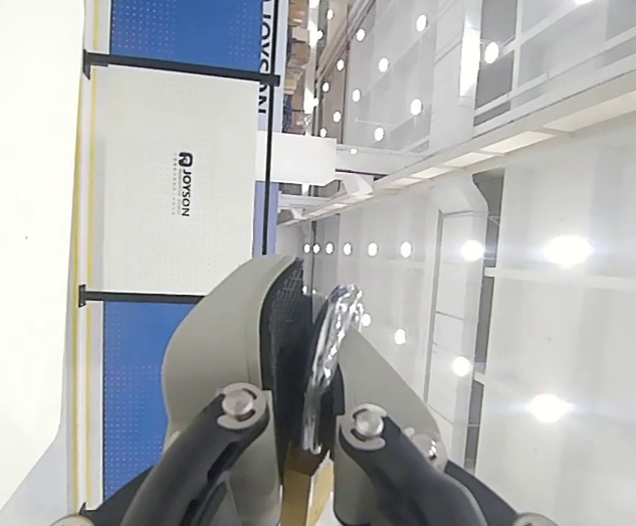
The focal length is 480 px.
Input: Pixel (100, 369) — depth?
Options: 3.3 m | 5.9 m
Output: 3.3 m
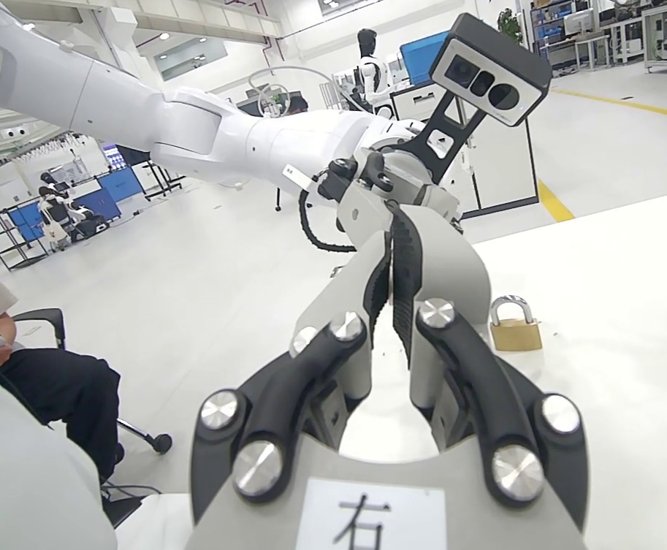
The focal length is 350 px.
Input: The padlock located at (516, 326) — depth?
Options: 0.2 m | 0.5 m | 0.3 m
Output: 0.3 m
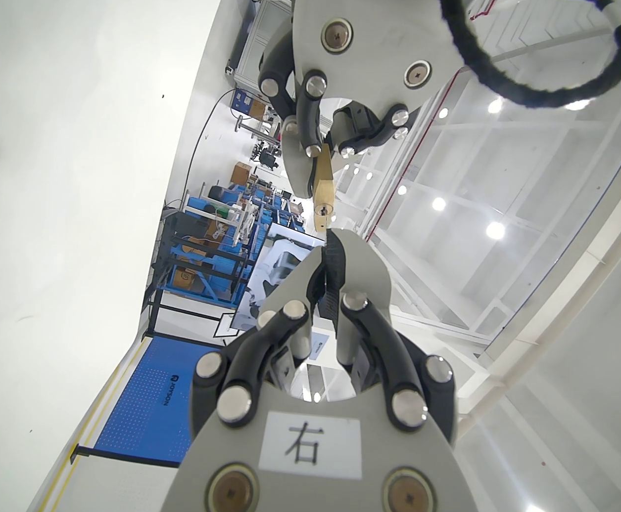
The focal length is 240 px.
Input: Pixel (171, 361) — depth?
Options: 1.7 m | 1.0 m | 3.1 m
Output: 3.1 m
